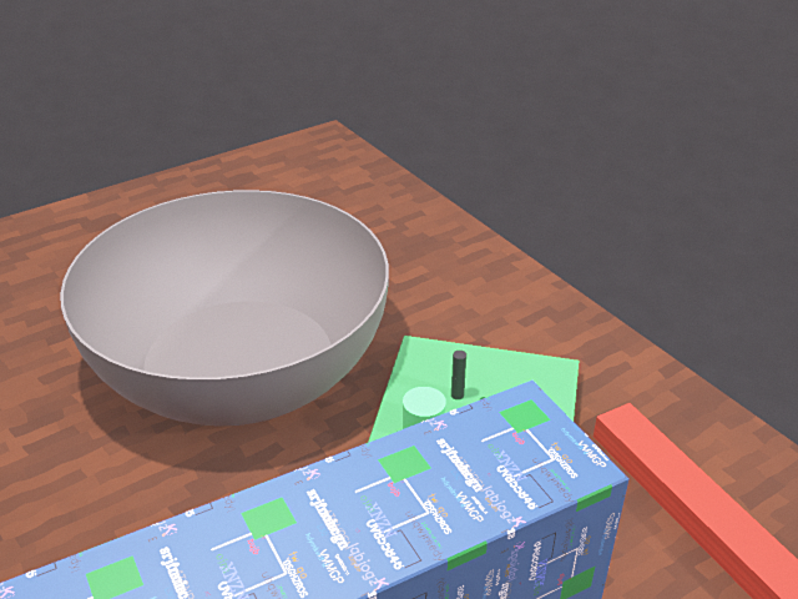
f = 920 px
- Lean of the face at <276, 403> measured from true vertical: 23 degrees
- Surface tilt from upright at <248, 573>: 90 degrees
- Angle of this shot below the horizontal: 37 degrees
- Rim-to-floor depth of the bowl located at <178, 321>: 70 millimetres
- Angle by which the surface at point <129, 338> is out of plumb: 43 degrees
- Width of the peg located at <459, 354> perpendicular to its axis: 8 millimetres
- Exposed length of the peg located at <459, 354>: 33 millimetres
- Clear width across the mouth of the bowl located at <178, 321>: 196 millimetres
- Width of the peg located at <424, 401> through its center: 25 millimetres
